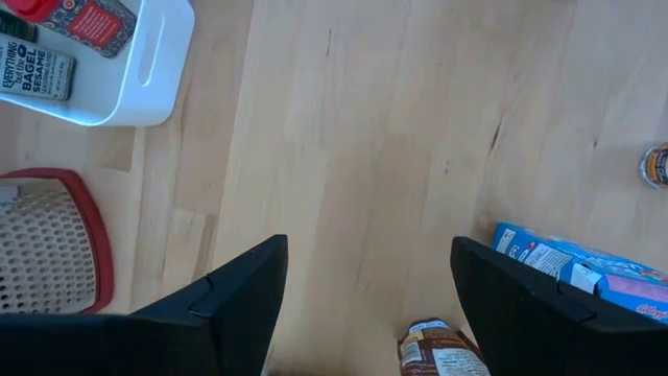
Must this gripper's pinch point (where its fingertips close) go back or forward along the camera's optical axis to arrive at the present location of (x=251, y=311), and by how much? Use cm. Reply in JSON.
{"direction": "back", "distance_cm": 3.4}

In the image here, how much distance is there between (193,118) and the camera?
1.038 ft

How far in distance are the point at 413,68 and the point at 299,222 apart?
17.6 centimetres

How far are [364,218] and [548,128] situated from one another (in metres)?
0.184

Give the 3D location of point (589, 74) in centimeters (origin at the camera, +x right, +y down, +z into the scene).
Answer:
(22.4, -10.3, 29.6)

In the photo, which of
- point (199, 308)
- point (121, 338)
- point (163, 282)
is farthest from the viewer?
point (163, 282)

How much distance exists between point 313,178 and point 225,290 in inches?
9.82

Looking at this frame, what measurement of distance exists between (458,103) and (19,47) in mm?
358

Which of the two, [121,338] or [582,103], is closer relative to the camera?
[121,338]

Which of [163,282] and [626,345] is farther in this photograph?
[163,282]

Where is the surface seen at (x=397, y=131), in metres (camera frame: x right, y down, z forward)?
(0.055, -0.055, 0.309)

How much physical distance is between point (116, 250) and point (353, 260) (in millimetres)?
233

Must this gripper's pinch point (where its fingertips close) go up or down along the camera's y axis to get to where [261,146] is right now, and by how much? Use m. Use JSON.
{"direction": "up", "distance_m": 0.060}

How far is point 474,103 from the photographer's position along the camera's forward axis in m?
0.303

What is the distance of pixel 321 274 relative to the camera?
0.323 m

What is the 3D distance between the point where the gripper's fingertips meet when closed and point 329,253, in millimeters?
216

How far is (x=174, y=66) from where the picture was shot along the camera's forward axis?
0.297m

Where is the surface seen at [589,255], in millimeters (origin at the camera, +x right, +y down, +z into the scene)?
(178, 45, 237)

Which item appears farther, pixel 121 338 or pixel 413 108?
pixel 413 108

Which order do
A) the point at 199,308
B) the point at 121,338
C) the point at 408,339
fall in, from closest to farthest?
1. the point at 121,338
2. the point at 199,308
3. the point at 408,339

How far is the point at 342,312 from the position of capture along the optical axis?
0.325 m

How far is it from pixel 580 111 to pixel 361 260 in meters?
0.239

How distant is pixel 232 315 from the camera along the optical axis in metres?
0.067

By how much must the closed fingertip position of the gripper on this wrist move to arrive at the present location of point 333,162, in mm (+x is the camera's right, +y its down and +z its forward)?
(-13, -46, 204)

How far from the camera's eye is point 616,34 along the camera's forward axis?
29.3cm

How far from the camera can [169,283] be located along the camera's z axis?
33.0cm

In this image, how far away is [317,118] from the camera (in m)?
0.311
